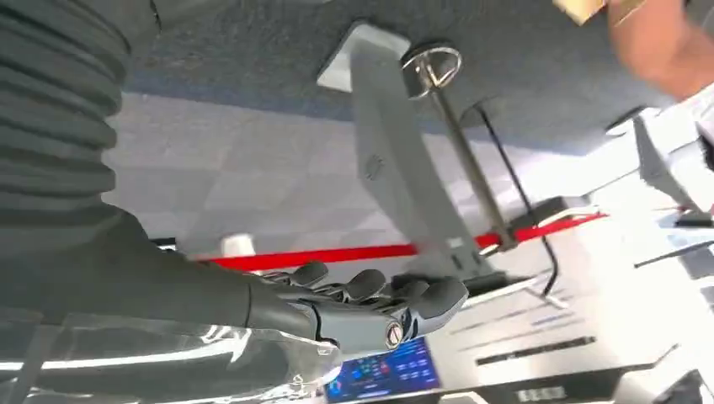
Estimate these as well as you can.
Prompt: Depth reading at the spot at (242, 263)? Answer in millimeters. Answer in JSON.
Response: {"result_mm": 802}

Prompt: camera to the spot at (248, 263) distance pls
Answer in millimeters. Answer in JSON.
Response: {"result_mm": 814}

Prompt: How much distance lies between the spot at (242, 263) and the spot at (248, 263), point to point? Answer in millimeters. Answer in JSON.
Response: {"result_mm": 16}

